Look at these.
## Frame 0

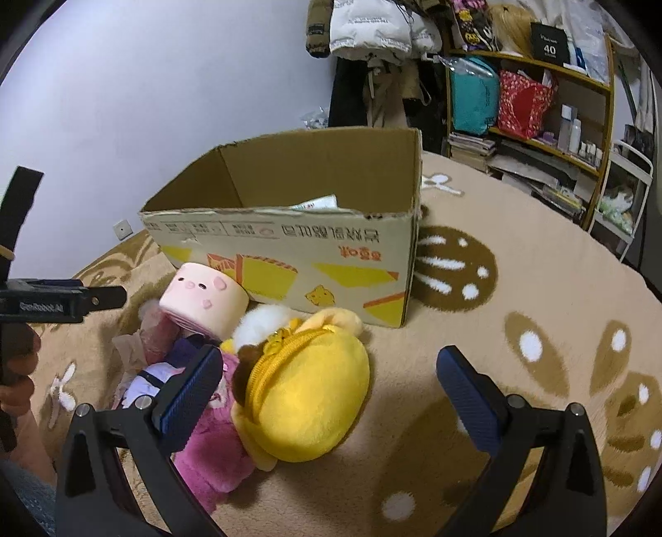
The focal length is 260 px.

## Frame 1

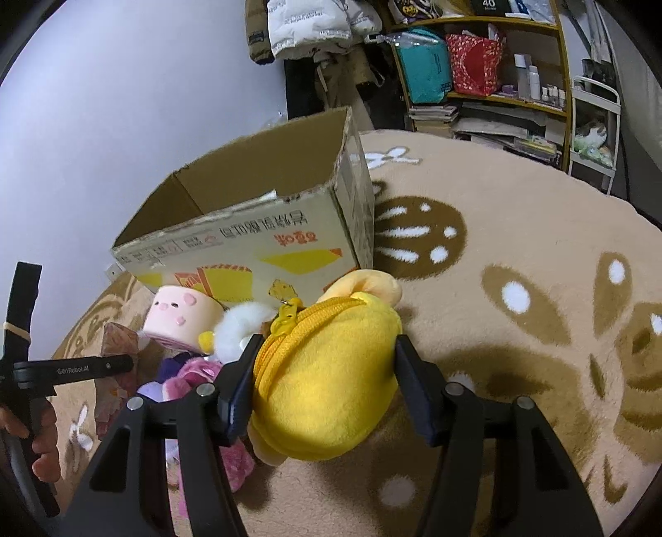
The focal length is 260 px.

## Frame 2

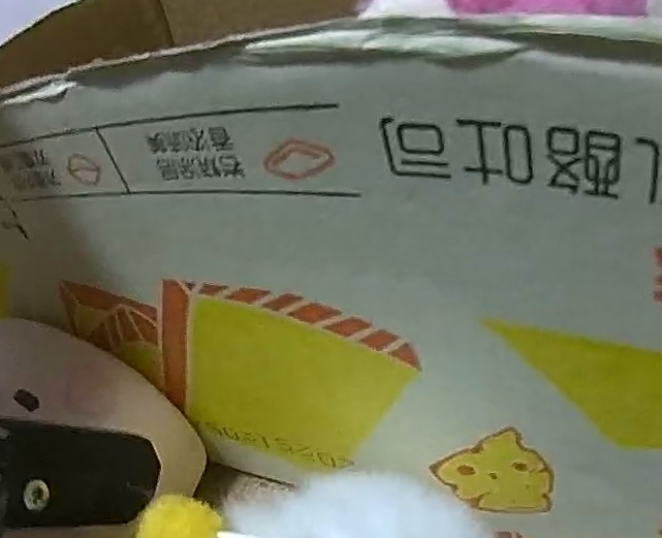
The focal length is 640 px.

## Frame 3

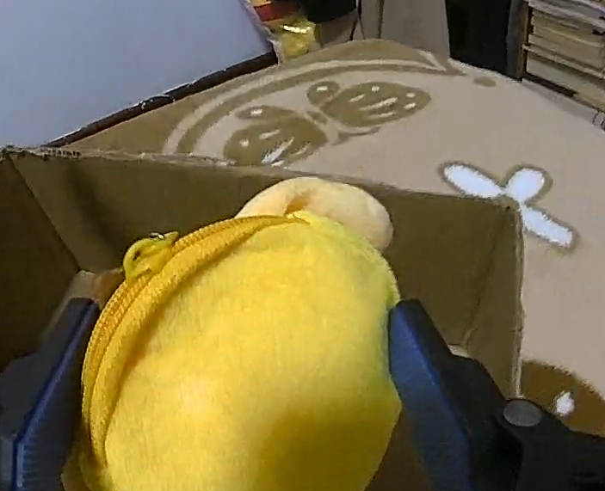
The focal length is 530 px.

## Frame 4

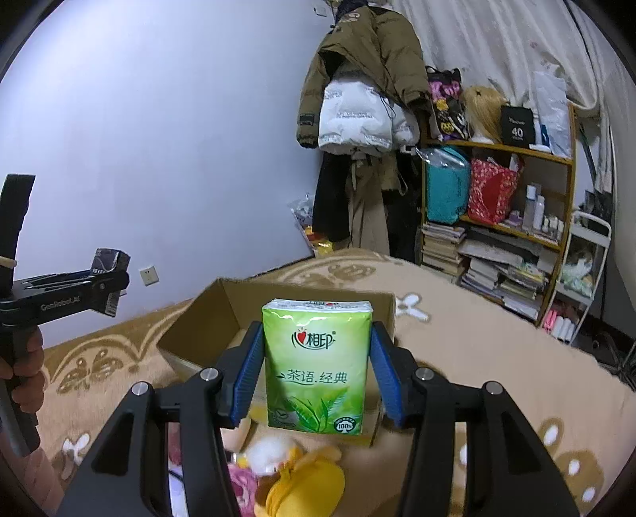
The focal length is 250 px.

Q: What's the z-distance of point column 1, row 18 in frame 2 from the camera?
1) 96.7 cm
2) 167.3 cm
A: 1) 96.7 cm
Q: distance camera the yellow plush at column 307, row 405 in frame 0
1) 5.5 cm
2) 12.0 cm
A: 2) 12.0 cm
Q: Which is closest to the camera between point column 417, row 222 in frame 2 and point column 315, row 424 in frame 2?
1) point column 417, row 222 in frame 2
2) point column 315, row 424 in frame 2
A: 1) point column 417, row 222 in frame 2
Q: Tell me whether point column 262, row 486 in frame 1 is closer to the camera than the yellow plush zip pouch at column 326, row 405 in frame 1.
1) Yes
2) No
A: 2) No
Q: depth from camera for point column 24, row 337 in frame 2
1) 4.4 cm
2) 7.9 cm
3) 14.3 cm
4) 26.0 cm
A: 3) 14.3 cm
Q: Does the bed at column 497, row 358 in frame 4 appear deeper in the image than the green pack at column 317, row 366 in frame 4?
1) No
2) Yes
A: 2) Yes
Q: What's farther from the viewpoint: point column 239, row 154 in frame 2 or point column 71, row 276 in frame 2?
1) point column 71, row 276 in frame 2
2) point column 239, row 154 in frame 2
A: 1) point column 71, row 276 in frame 2
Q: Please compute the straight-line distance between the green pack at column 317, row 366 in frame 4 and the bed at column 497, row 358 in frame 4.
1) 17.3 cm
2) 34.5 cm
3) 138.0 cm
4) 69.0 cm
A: 2) 34.5 cm
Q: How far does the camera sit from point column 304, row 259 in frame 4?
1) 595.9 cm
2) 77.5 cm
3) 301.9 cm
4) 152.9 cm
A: 4) 152.9 cm
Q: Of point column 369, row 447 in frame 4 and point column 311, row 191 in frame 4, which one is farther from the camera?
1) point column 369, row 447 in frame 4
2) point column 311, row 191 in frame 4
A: 2) point column 311, row 191 in frame 4
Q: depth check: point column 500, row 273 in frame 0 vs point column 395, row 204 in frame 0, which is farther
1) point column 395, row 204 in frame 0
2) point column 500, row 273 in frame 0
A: 1) point column 395, row 204 in frame 0
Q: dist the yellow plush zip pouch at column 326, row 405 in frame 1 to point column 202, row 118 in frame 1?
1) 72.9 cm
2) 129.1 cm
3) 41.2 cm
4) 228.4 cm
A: 2) 129.1 cm
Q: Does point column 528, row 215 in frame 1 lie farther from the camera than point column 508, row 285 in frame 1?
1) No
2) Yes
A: 2) Yes
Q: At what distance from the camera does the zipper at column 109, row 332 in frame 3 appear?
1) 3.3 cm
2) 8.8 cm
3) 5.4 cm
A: 2) 8.8 cm
